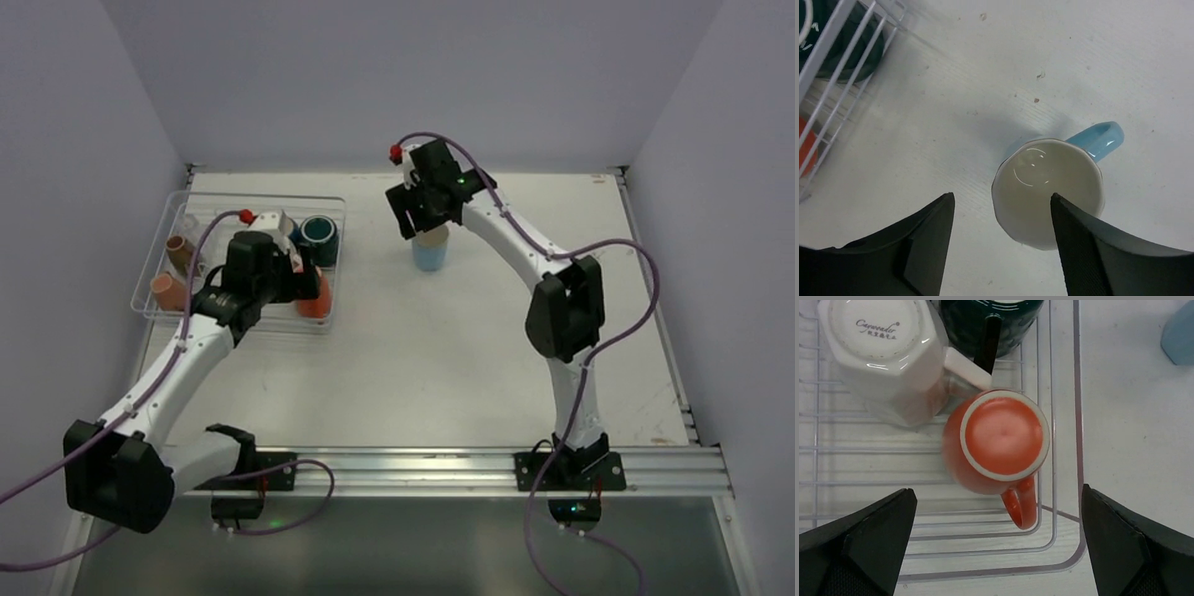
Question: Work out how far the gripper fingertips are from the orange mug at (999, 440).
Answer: around 4.5 cm

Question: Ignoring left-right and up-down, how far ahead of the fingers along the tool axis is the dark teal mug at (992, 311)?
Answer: around 13.2 cm

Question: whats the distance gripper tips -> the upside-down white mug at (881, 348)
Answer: around 10.6 cm

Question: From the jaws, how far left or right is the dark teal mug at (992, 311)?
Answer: left 0.4 cm

